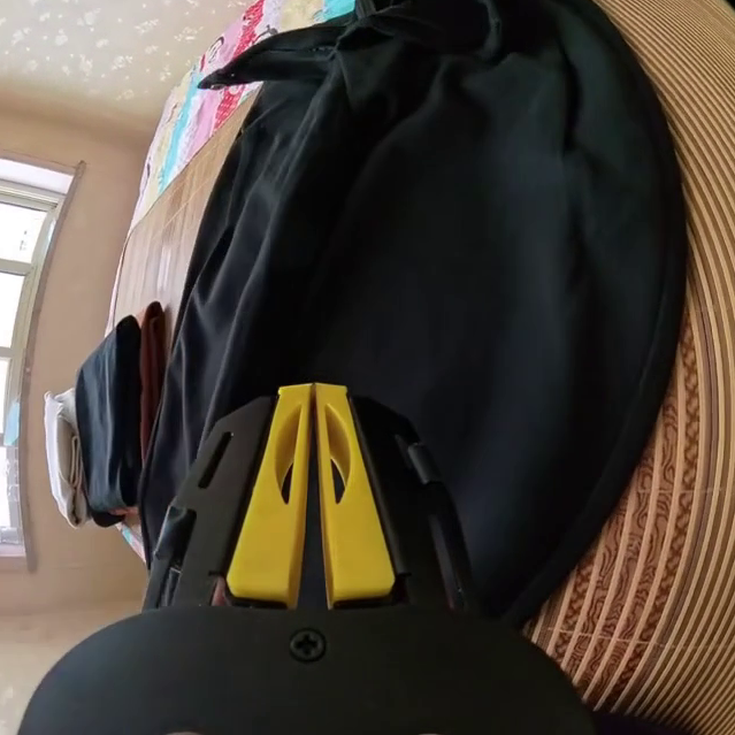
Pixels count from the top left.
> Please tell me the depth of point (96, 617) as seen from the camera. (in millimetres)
862
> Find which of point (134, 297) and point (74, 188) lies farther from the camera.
point (74, 188)
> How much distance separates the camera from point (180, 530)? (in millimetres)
59
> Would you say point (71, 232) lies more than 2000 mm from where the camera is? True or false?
False
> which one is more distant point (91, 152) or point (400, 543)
point (91, 152)
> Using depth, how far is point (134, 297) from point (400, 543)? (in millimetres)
871
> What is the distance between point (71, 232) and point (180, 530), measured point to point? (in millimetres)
1774
